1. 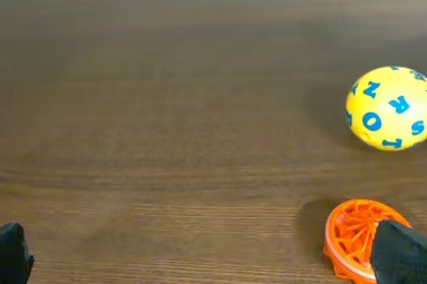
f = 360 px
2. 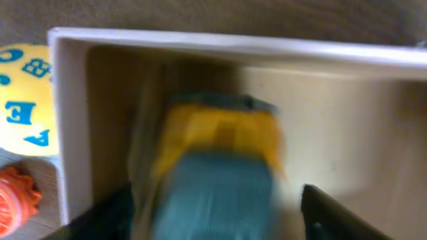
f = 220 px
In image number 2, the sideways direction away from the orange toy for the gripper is right.
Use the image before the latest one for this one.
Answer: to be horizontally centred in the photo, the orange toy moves left.
